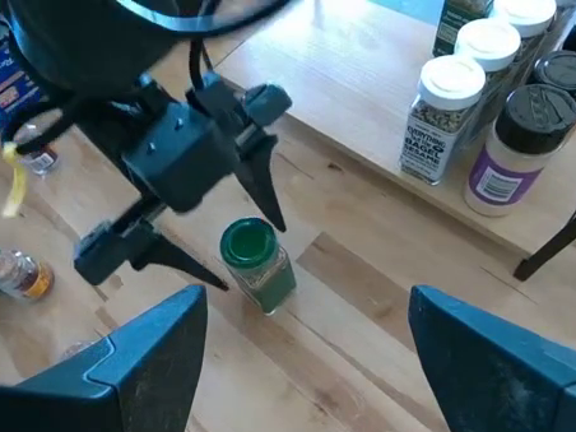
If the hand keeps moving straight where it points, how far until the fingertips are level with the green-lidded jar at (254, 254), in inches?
7.5
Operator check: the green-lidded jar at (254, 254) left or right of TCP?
left
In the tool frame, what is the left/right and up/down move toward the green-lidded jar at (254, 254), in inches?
0.9 left, then 2.8 down
